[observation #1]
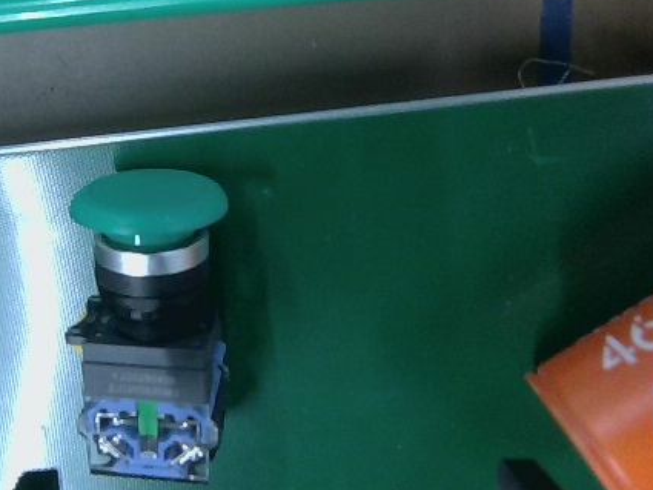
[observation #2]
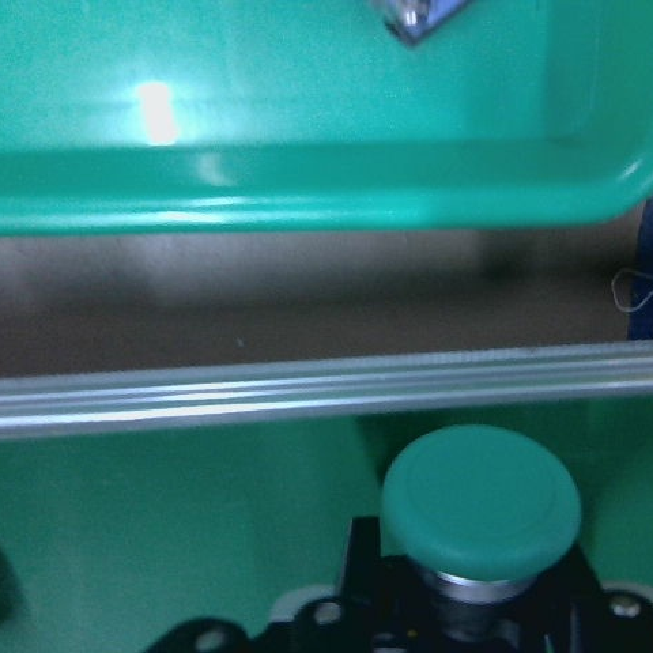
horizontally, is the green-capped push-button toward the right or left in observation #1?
Left.
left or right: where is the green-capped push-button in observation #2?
Right.
